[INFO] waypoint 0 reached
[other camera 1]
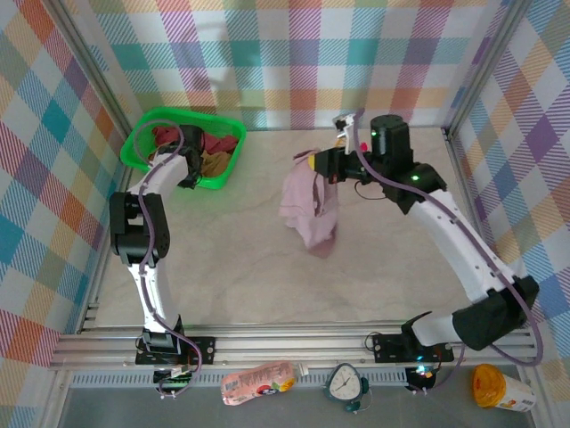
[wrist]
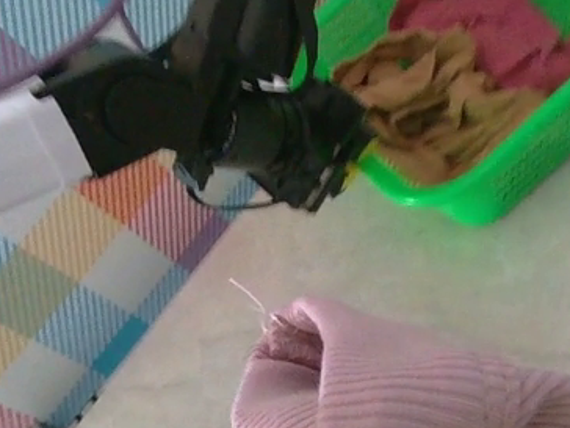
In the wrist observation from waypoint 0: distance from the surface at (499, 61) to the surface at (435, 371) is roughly 524 millimetres
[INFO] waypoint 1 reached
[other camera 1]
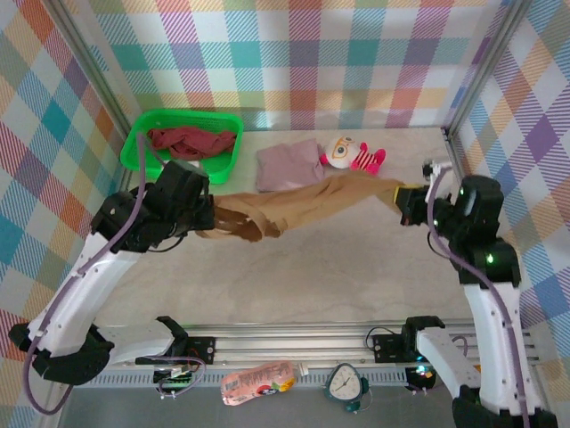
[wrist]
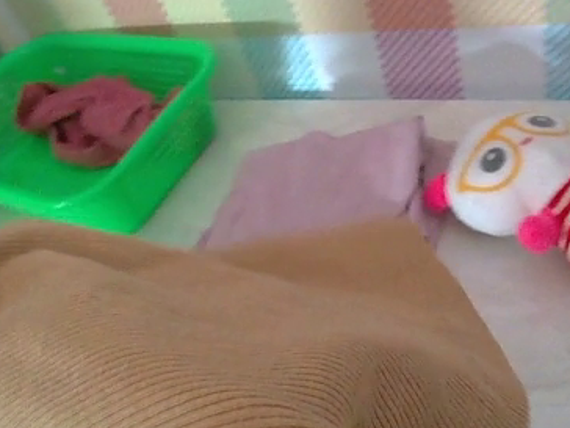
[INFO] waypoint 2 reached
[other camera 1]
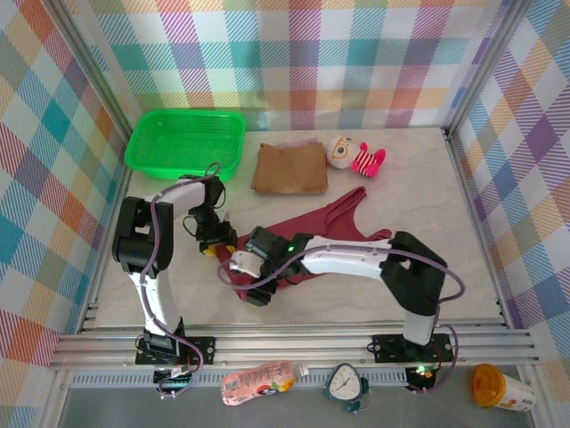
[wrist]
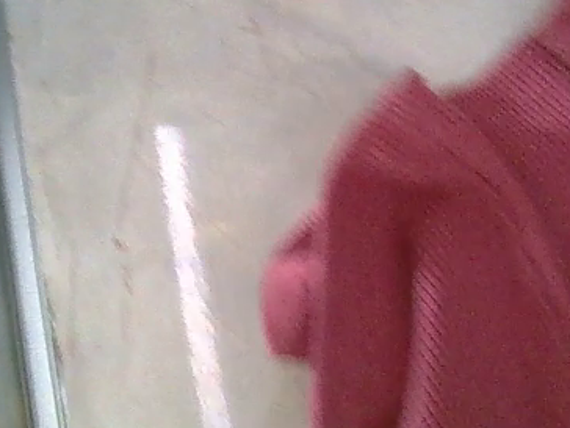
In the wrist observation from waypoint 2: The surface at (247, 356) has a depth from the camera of 154 millimetres.
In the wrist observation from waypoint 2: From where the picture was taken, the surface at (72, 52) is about 176 millimetres away.
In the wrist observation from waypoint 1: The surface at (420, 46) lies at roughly 654 millimetres from the camera.
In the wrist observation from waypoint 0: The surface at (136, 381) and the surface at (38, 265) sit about 177 millimetres from each other.
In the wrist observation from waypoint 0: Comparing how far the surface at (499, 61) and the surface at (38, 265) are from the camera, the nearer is the surface at (499, 61).
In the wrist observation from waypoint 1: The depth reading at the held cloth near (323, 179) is 602 millimetres.
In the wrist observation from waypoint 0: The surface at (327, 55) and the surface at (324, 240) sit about 230 millimetres from each other.
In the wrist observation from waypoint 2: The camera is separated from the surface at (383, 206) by 133 millimetres.
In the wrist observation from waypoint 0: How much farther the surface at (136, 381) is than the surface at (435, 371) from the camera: 624 millimetres.
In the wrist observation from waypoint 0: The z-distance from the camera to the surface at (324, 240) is 646 millimetres.
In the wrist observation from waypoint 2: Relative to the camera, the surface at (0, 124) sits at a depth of 179 millimetres.
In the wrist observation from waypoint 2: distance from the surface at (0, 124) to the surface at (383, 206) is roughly 114 millimetres
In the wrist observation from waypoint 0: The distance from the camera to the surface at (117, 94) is 337 millimetres.
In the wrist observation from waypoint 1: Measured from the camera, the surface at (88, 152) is 770 millimetres away.
